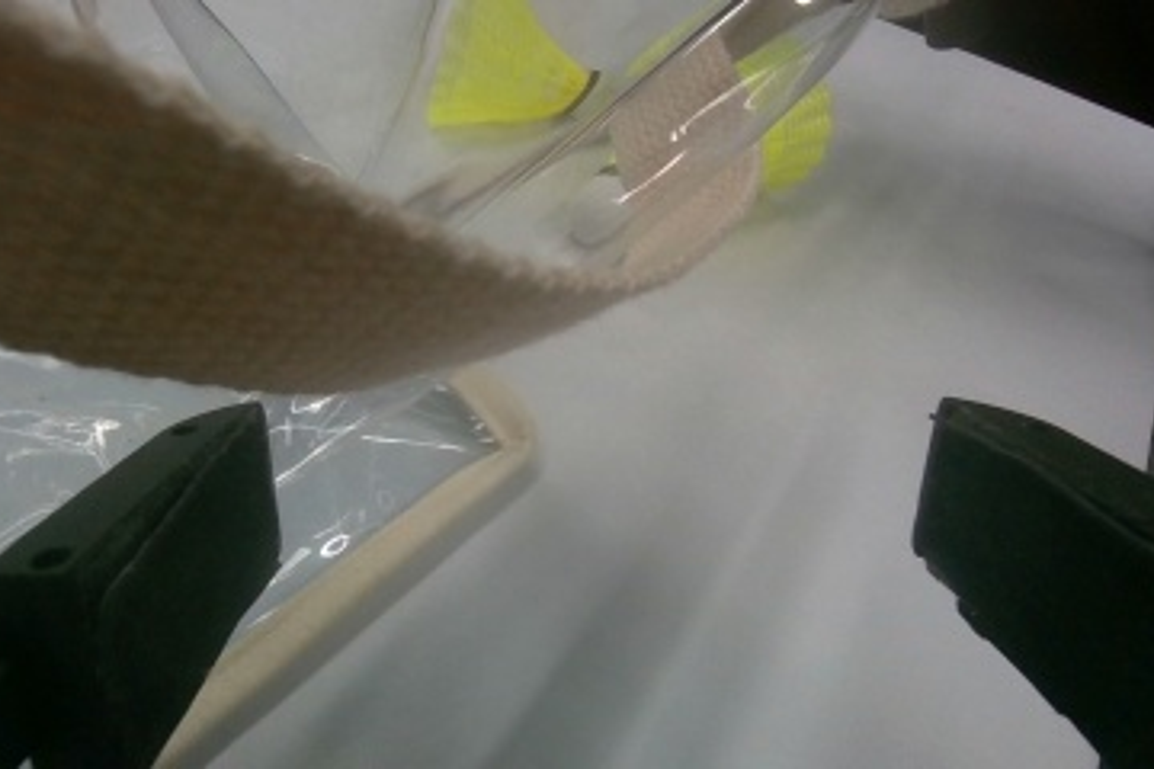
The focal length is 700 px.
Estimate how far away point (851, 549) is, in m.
0.184
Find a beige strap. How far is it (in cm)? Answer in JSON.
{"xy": [84, 225], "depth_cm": 3.9}
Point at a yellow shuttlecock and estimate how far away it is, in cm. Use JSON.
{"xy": [508, 78], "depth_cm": 27.4}
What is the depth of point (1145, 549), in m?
0.061
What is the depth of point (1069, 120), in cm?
44.5
